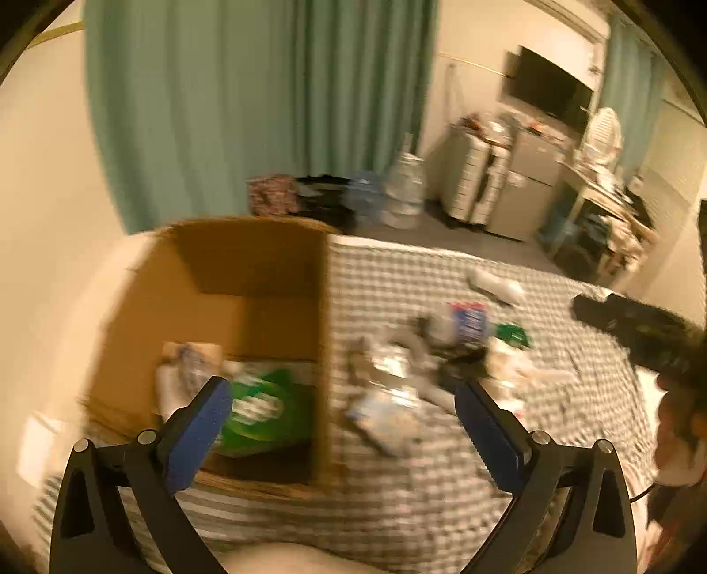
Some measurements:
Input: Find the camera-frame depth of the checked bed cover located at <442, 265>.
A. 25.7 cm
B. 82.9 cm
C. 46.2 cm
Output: C
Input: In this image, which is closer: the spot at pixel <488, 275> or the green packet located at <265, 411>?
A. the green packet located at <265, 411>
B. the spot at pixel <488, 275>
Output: A
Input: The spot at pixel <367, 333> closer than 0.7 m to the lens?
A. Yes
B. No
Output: A
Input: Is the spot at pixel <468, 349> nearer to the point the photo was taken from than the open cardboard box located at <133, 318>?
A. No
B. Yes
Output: A
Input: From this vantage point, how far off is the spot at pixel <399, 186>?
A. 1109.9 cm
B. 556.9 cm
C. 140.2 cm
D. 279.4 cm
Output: C
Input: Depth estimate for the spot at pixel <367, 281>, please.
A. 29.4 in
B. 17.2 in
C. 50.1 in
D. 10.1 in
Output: B
